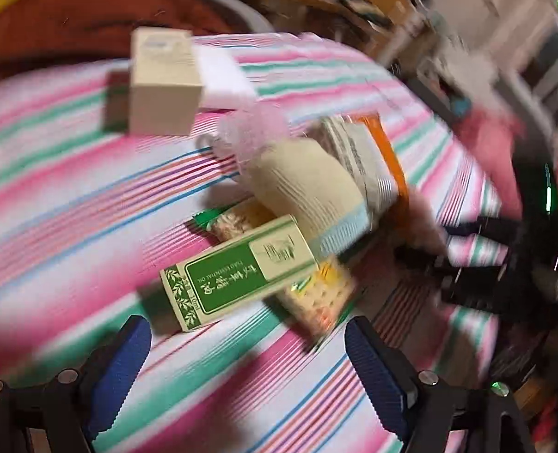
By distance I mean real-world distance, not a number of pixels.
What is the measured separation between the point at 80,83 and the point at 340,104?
30.7cm

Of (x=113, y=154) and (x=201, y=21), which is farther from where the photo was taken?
(x=201, y=21)

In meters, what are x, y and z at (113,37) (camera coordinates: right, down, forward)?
(-0.156, -0.192, 0.201)

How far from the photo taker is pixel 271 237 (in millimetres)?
135

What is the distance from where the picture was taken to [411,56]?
2.068 metres

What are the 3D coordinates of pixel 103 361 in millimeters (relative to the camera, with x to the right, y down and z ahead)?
(-55, 43, 70)

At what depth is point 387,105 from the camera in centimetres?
43.1

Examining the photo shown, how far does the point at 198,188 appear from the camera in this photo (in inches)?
7.42

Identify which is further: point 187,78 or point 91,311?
point 187,78

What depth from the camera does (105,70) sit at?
0.205 m

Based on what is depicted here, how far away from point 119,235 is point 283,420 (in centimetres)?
14.2

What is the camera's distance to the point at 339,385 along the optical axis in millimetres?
156

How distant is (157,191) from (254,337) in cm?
11.1

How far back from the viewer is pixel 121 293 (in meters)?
0.131

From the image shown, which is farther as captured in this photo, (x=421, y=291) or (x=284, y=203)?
(x=421, y=291)

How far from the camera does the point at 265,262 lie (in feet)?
0.430

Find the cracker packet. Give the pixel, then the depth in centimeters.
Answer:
(319,291), 16.6 centimeters

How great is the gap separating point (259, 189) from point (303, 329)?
89 millimetres

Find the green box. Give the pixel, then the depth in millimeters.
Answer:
[240, 274], 127 millimeters
